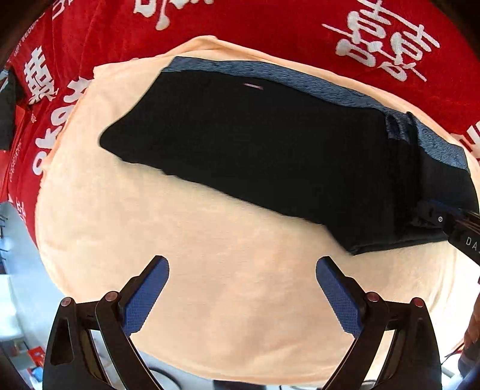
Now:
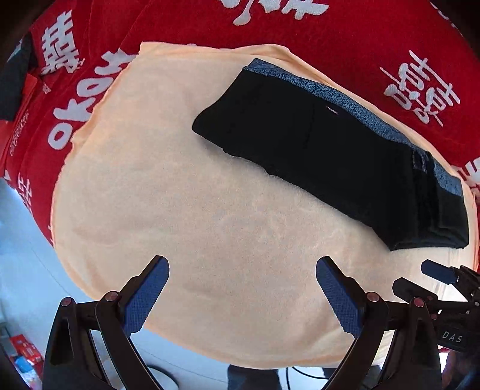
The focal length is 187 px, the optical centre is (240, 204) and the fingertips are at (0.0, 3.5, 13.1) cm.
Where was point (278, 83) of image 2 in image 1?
[193, 75]
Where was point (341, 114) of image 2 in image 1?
[268, 87]
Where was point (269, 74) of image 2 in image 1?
[182, 69]
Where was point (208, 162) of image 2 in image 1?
[121, 174]
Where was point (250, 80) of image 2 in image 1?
[165, 81]
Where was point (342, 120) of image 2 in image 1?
[270, 94]
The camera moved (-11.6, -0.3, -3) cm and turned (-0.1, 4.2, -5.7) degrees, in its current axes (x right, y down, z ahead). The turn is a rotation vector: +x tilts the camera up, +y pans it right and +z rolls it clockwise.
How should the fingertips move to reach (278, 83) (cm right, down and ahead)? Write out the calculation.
In image 1: (193, 75)
Lens distortion: too large to triangulate
Estimated depth: about 21.8 cm
Right of the camera: about 5.3 cm
Down from the camera: about -17.1 cm
Offset = (right, down, depth) - fingertips = (5.3, -17.1, 21.8) - (0.0, 3.5, 13.1) = (5.3, -20.6, 8.7) cm
Would the fingertips close on that exact spot? no
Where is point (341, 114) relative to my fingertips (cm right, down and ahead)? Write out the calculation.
In image 1: (268, 87)
Lens distortion: too large to triangulate
Estimated depth: about 22.2 cm
Right of the camera: about 14.9 cm
Down from the camera: about -13.4 cm
Offset = (right, down, depth) - fingertips = (14.9, -13.4, 22.2) - (0.0, 3.5, 13.1) = (14.9, -16.9, 9.1) cm
Would the fingertips close on that exact spot? no
